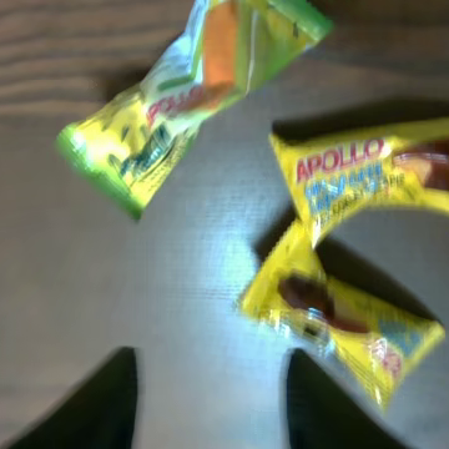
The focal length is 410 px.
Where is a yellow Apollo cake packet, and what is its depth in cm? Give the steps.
Pixel: (382, 338)
Edge pixels: (265, 262), (410, 369)
Size in pixels = √((410 − 265)² + (369 − 262)²) = 180 px
True size ≈ 9.1 cm
Depth = focal length × true size ÷ size in pixels = 410 × 9.1 ÷ 180 = 20.7 cm
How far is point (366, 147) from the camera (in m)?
0.17
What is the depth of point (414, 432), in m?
0.24
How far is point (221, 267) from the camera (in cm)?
23.0
